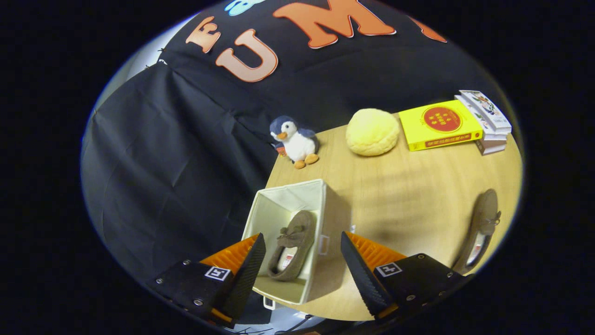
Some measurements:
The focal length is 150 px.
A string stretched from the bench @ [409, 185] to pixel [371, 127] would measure 20.4 cm.
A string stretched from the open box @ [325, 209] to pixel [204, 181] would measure 79.1 cm.
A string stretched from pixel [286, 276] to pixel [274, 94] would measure 83.3 cm.
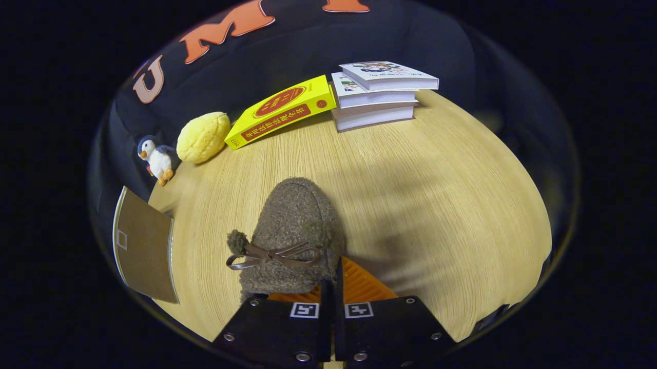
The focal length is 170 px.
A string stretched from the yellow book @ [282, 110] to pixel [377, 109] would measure 17.7 cm.
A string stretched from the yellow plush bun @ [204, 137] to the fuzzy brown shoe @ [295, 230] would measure 37.6 cm.
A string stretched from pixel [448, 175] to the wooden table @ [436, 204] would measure 6.0 cm.
